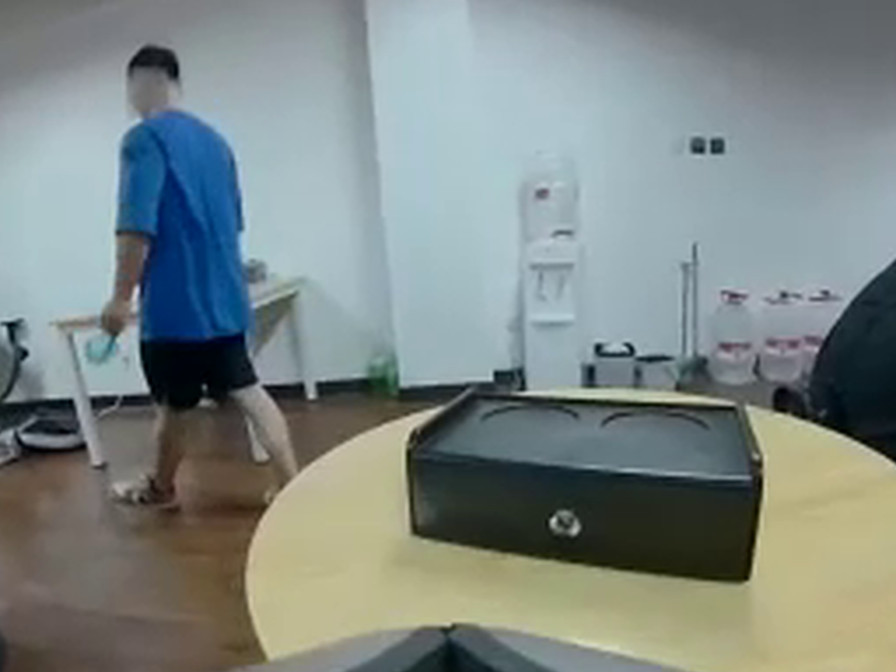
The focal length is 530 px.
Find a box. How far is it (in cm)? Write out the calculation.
Pixel: (589, 481)
Endpoints: (406, 469), (762, 495)
Size in the image = sqrt((762 - 406)^2 + (495 - 469)^2) = 357 px
Actual size ≈ 23.4 cm
Distance from the camera = focal length * actual size / size in the image = 530 * 23.4 / 357 = 34.7 cm
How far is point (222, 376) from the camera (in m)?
1.669
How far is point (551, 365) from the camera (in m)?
2.749
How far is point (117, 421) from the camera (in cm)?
294.9
